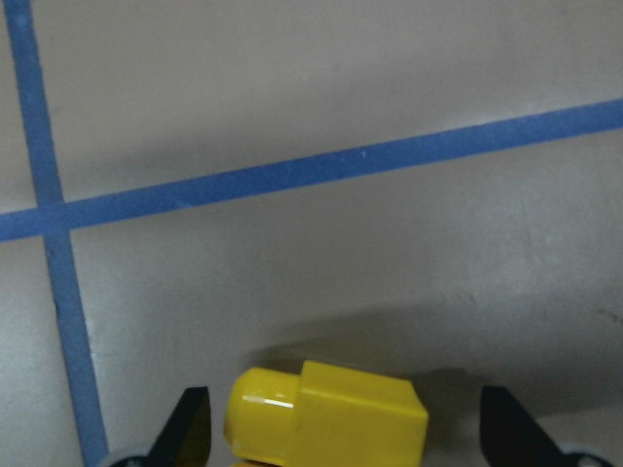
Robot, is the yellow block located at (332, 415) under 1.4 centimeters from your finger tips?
no
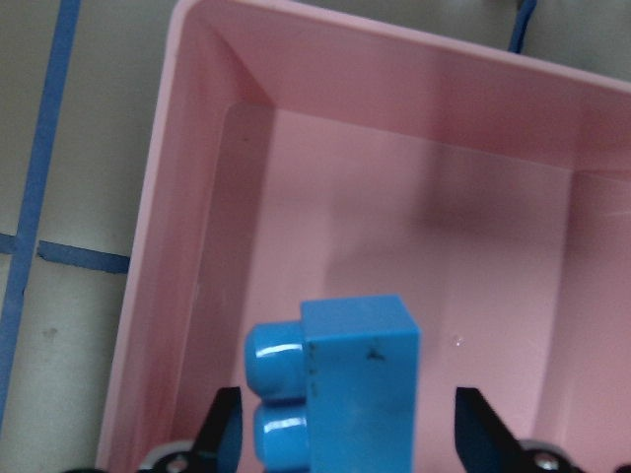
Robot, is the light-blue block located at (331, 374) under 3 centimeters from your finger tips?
yes
